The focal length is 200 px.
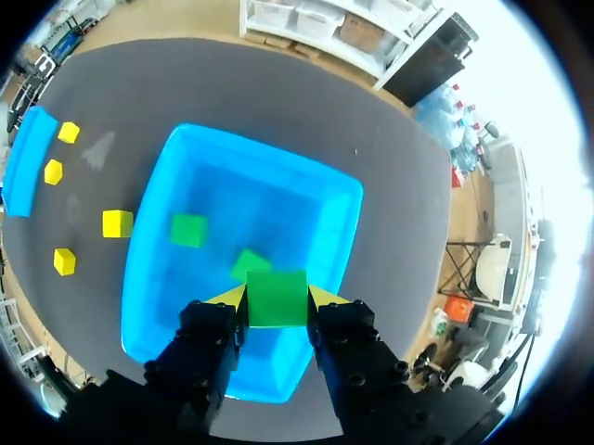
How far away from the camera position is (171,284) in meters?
0.183

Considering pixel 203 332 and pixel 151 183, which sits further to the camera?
pixel 151 183

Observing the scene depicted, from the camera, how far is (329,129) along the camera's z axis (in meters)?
0.235

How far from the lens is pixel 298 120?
22.9 cm

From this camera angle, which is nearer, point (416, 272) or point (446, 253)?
point (416, 272)

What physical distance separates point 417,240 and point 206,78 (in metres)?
0.393

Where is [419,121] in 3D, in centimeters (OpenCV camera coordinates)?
(96.9, -68.5, 104.5)

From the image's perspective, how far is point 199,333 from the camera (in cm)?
6.3

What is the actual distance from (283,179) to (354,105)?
17.8 cm

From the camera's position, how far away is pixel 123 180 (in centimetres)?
18.7

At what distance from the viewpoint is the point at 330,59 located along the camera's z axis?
3.488 ft

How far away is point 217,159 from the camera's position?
0.177 m

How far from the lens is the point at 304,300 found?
0.097 m

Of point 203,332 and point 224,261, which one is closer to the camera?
point 203,332

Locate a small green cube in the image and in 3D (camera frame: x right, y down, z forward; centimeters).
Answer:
(277, 298), at (-0.4, 4.3, 9.7)

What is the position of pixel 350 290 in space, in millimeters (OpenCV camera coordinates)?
(80, 92, 222)

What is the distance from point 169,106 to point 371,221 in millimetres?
314

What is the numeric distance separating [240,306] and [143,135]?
0.828 feet
